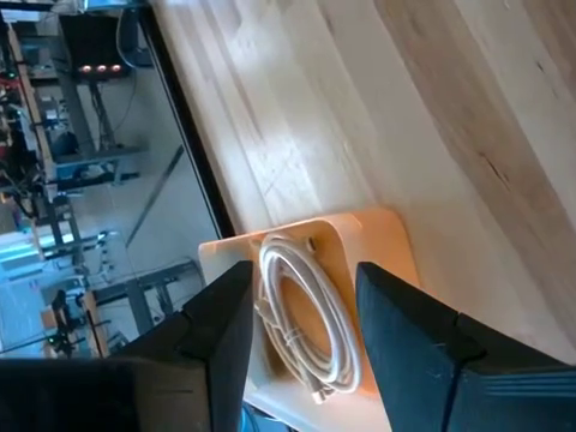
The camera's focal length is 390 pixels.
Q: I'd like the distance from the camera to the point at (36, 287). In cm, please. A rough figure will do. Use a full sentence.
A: The camera is separated from the point at (36, 287) by 340 cm.
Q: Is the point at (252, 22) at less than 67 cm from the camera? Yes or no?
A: Yes.
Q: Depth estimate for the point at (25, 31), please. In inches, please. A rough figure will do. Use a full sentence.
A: The distance between the lens and the point at (25, 31) is 123 in.
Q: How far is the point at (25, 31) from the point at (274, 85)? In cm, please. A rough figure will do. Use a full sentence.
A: As the crow flies, the point at (25, 31) to the point at (274, 85) is 377 cm.
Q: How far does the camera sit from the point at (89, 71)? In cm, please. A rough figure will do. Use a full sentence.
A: The point at (89, 71) sits 306 cm from the camera.
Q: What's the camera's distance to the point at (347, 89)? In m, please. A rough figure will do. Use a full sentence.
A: The distance from the camera to the point at (347, 89) is 0.30 m.
